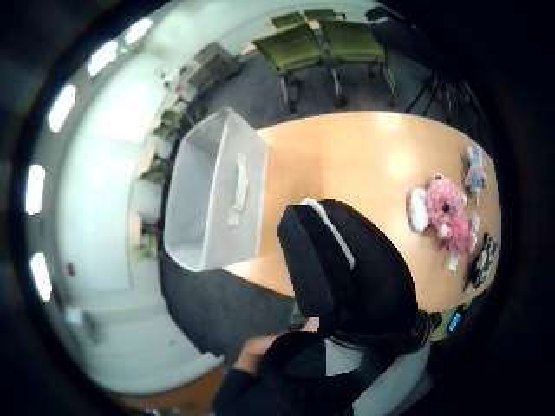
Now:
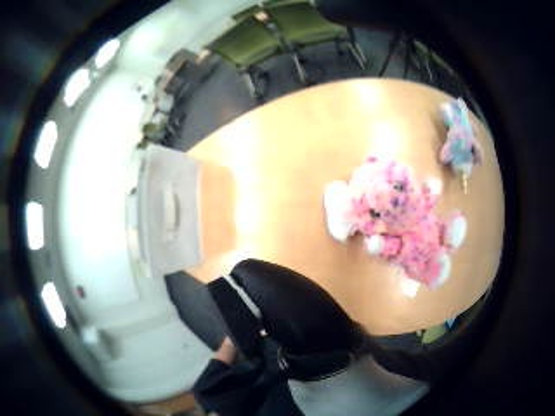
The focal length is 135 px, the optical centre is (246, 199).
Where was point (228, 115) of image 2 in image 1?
[255, 115]
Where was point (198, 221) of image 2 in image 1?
[260, 209]
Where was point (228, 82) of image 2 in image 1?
[257, 84]
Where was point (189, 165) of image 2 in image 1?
[259, 148]
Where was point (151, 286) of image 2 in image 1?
[145, 276]
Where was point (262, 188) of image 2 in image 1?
[349, 181]
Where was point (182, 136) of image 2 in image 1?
hidden
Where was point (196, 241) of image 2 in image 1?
[256, 232]
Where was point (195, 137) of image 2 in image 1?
hidden
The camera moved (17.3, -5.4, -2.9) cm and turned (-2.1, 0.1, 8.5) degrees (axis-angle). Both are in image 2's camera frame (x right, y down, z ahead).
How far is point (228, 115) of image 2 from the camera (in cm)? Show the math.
Same point in image 1: (255, 115)
Lens distortion: too large to triangulate
Estimated depth ≈ 146.5 cm
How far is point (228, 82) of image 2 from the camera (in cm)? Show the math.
Same point in image 1: (257, 84)
Lens distortion: too large to triangulate
Estimated depth ≈ 157.0 cm
